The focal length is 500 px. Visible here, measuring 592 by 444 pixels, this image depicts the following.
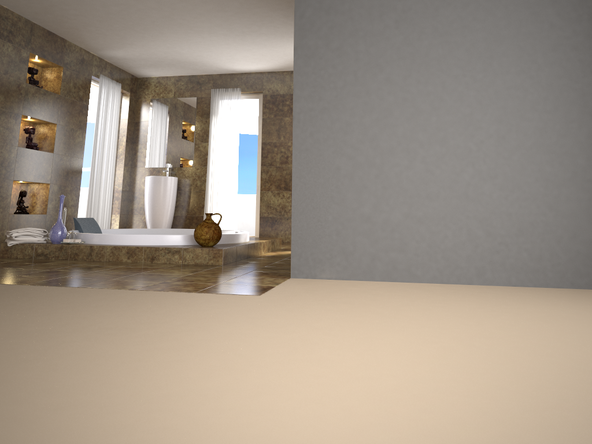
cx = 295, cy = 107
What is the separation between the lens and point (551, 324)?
6.14 feet

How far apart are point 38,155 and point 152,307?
4.29 meters

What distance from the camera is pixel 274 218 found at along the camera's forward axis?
7.08m

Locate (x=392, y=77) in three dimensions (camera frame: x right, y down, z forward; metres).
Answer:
(0.63, -0.19, 3.28)

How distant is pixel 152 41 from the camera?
630cm

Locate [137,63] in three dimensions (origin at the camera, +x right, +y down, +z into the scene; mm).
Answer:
(-2283, -632, 7215)

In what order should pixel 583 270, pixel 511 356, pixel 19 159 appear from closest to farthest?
pixel 511 356
pixel 583 270
pixel 19 159

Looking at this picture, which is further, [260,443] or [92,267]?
[92,267]

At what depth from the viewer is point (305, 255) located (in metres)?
3.15

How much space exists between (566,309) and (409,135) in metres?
1.30

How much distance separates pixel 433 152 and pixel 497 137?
395 millimetres

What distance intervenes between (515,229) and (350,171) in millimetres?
1029

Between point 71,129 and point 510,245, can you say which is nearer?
point 510,245

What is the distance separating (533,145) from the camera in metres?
3.02

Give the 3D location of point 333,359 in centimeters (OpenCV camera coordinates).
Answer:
(11, 70, 139)

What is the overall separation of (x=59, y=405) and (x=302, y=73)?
101 inches

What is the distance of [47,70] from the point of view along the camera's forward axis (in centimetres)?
622

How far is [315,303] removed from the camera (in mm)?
2264

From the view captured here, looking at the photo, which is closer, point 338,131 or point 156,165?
point 338,131

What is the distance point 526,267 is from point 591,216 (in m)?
0.47

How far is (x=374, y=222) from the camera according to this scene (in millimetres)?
3108

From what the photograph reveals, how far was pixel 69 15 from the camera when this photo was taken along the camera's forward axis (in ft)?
18.0

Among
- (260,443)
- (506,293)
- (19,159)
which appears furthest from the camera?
(19,159)
